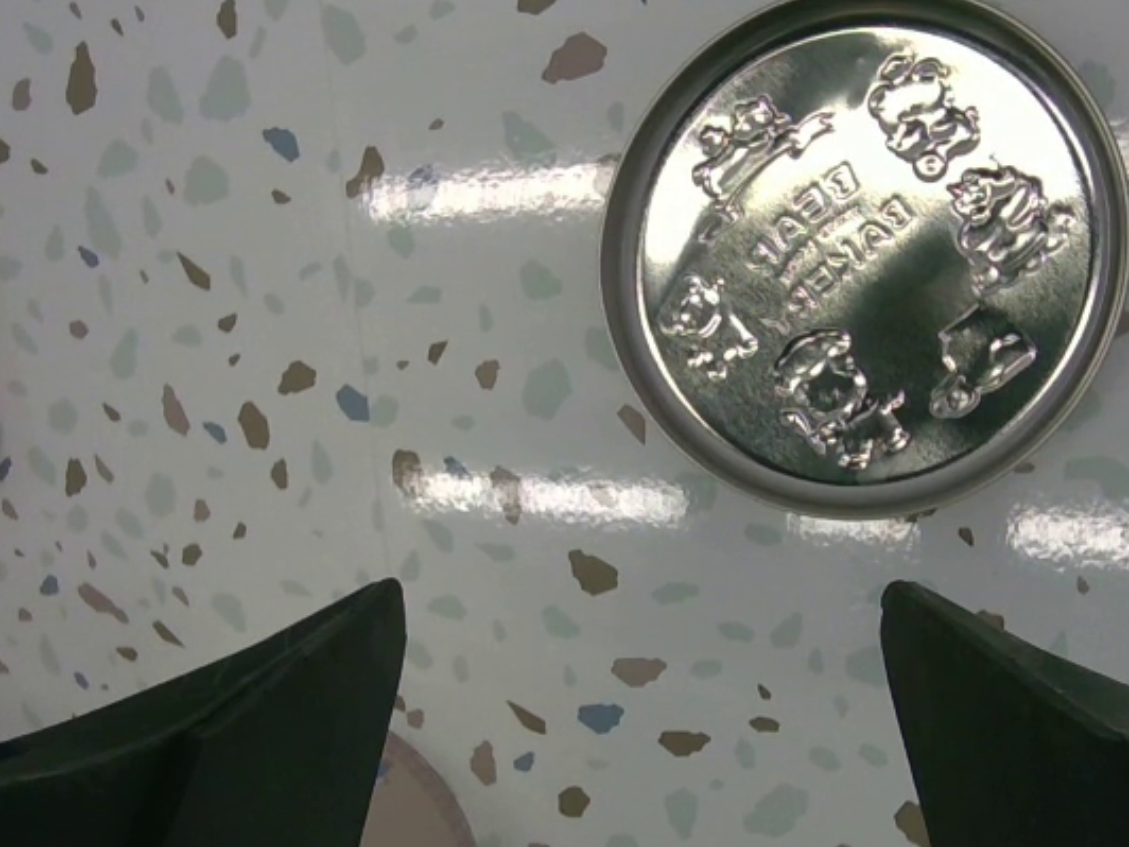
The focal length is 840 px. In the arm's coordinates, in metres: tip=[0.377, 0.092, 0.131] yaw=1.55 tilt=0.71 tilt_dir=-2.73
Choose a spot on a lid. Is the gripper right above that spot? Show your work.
Lid: pixel (871, 228)
Spot straight below the gripper: (771, 476)
Gap right in the picture ≈ 0.026 m
Gap up in the picture ≈ 0.071 m
Picture right, in the arm's axes = (cos(yaw), sin(yaw)) = (cos(1.55), sin(1.55)) = (0.021, 1.000)
Picture up, in the arm's axes = (-sin(yaw), cos(yaw)) = (-1.000, 0.021)
Move = gap right × picture right + gap up × picture up = 0.026 × (0.021, 1.000) + 0.071 × (-1.000, 0.021) = (-0.070, 0.027) m
Target = tip + move = (0.377, 0.092) + (-0.070, 0.027) = (0.307, 0.119) m
Distance to move = √((-0.070)² + 0.027²) = 0.075 m
Lined up (within 0.02 m)? 0.075 ≥ 0.02, so no
